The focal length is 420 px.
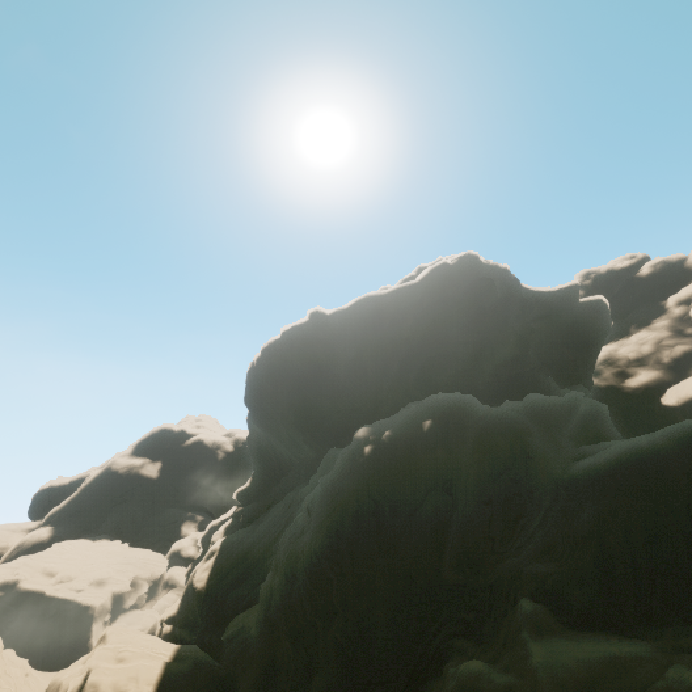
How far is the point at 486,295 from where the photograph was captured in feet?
160

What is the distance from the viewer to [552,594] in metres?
22.8

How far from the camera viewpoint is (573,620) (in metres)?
21.6

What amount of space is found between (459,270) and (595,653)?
3986 cm

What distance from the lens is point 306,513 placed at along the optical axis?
3043cm

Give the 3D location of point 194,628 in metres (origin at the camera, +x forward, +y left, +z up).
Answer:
(44.26, 15.75, -29.51)

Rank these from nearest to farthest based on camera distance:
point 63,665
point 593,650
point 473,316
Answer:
point 593,650, point 473,316, point 63,665

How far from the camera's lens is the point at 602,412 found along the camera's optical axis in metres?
38.2

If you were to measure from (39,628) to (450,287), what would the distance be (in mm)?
76770

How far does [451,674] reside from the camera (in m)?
20.5

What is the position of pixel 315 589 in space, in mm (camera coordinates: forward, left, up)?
(25295, 1826, -14602)

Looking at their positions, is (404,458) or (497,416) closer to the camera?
(404,458)

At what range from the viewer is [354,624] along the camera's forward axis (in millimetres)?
23656

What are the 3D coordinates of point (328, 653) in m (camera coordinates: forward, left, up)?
(24.17, 0.99, -17.61)

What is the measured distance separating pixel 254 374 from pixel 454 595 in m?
37.0

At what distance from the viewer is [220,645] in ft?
123

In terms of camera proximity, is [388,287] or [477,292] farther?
[388,287]

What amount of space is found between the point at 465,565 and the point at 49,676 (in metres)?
53.1

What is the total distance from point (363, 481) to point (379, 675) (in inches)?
409

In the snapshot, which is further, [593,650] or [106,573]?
[106,573]

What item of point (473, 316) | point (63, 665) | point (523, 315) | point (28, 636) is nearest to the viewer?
point (473, 316)

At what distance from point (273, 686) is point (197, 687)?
21.3 ft

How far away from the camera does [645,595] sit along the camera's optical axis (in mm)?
20923
